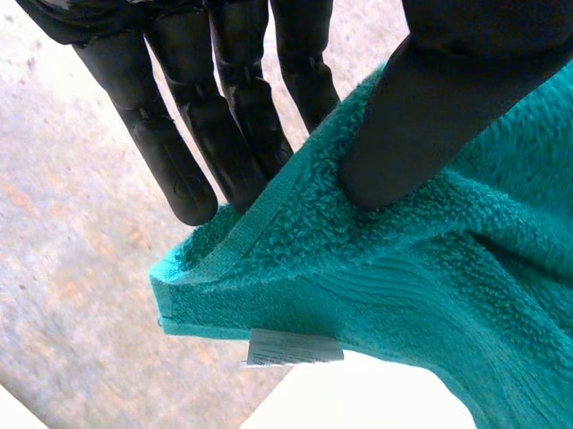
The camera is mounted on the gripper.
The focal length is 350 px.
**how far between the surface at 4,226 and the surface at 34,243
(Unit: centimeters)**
5.5 cm

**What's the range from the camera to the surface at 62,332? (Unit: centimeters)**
61.6 cm

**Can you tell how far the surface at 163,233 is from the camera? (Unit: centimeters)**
67.6 cm

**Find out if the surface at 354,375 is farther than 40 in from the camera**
no

